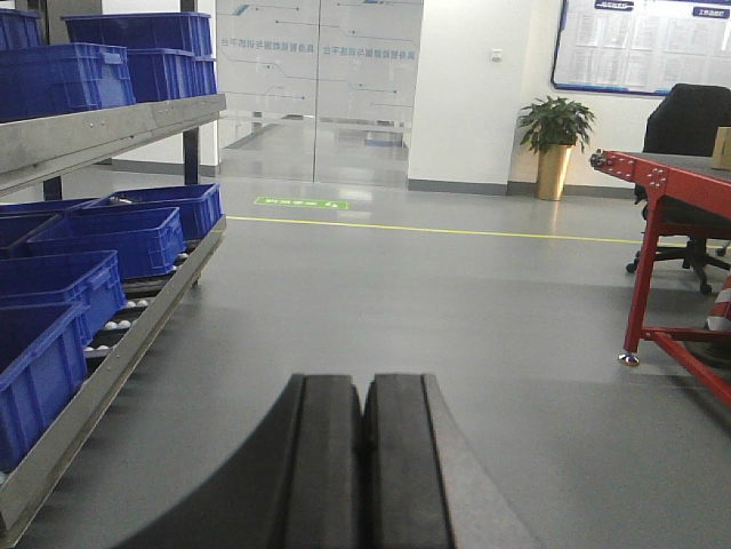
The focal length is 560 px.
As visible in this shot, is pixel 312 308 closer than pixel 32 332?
No

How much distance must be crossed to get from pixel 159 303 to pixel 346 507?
1632 mm

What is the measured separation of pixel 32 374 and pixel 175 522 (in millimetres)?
1080

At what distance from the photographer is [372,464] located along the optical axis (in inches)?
3.48

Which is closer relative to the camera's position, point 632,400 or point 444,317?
point 632,400

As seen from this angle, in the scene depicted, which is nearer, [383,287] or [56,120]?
[56,120]

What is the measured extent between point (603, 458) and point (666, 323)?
1244mm

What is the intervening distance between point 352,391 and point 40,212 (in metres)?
2.314

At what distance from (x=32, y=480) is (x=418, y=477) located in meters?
1.043

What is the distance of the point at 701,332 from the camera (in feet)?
7.234

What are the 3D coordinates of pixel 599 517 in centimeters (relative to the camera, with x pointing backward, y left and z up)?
(-141.6, -60.8, -66.7)

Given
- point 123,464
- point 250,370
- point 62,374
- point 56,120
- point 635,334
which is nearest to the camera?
point 56,120

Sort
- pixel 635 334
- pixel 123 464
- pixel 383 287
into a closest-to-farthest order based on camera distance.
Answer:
pixel 123 464 < pixel 635 334 < pixel 383 287

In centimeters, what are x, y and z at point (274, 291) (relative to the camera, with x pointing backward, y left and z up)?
(-269.3, 39.0, -19.4)

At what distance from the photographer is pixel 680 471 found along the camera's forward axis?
5.253ft

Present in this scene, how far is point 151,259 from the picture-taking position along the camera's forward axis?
1.822 metres

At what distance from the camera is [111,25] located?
203.8 cm

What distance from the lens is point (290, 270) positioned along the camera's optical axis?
2.998 meters

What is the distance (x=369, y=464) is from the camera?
0.089 metres

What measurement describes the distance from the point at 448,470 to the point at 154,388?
6.255ft

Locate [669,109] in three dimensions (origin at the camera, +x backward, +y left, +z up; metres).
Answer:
(-3.271, -1.814, 0.819)

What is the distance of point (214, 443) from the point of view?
1580 millimetres

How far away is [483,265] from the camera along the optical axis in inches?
128.51
